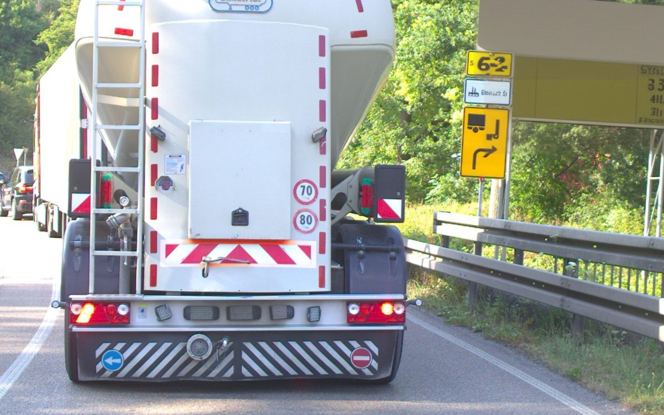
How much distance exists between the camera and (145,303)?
420 inches

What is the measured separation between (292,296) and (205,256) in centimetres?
222

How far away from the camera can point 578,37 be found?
21485 millimetres

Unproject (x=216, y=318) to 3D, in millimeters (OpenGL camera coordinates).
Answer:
(-821, -784, -10690)

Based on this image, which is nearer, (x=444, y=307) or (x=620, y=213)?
(x=444, y=307)

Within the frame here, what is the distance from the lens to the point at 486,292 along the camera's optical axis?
17.5 meters

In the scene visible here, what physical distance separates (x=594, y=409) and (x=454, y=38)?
17.8 m

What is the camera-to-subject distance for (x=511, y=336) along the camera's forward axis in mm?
14732

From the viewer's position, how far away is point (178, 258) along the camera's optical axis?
35.1 feet

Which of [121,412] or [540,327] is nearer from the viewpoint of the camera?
[121,412]

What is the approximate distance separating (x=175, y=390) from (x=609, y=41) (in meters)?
12.3

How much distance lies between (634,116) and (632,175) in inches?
393

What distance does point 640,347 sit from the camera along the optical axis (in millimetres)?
13250

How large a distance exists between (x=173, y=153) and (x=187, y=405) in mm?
1790

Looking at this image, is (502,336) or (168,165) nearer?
(168,165)

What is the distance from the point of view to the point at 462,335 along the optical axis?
50.0 feet

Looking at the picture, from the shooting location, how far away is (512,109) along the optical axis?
1915 centimetres

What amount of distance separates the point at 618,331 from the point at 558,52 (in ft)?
28.5

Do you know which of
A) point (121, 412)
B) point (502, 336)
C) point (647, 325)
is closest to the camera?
point (121, 412)

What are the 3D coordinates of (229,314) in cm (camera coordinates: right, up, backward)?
(-73, -76, -1075)

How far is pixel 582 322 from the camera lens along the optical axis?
46.6 feet

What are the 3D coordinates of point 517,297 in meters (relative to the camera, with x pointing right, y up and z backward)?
(2.07, -0.99, -16.78)

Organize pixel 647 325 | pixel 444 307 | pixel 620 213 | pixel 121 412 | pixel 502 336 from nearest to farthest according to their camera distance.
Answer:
pixel 121 412, pixel 647 325, pixel 502 336, pixel 444 307, pixel 620 213
